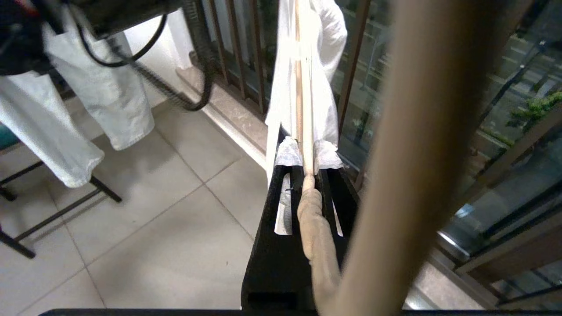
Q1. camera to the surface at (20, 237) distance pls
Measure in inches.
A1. 49.4

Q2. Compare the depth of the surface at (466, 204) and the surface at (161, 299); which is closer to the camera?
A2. surface at (466, 204)

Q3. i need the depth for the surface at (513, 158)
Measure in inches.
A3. 21.4

